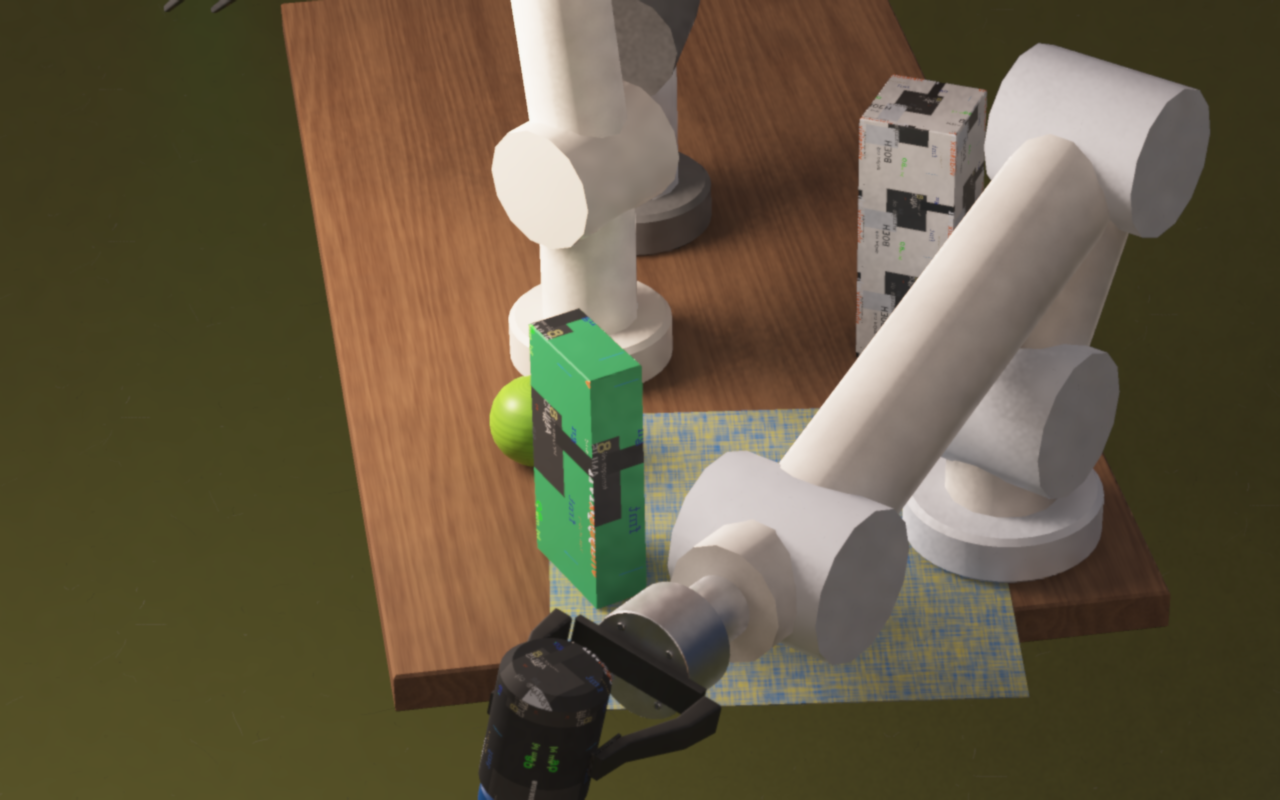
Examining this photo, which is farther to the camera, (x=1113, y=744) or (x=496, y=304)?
(x=1113, y=744)

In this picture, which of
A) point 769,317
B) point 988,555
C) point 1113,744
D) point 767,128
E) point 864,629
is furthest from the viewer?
point 1113,744

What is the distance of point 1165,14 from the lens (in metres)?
4.900

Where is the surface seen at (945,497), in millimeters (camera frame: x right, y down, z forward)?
(199, 63, 2393)

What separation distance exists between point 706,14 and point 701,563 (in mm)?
988

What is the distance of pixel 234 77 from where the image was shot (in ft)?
15.744

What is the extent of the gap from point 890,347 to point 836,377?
0.341 m

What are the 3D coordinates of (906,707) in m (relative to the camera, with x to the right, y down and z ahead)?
(0.265, 0.305, 3.652)

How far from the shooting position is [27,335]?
4272mm

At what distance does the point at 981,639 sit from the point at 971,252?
247 millimetres

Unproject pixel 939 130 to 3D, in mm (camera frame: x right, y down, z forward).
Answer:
(202, -182, 2484)

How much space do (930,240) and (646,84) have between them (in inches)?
10.20

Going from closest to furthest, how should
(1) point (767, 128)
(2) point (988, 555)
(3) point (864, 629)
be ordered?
(3) point (864, 629)
(2) point (988, 555)
(1) point (767, 128)

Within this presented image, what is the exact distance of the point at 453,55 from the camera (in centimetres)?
300.3

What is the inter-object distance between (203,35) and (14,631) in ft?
4.363

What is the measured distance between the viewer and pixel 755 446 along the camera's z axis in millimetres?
2510

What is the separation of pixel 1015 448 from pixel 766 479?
0.659 ft

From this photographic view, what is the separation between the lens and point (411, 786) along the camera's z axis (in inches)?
140.25

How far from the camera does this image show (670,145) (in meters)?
2.527

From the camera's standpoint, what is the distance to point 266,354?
4227 mm

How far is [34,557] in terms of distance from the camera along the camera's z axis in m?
3.897

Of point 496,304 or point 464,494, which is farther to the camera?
point 496,304

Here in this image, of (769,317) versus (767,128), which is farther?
(767,128)
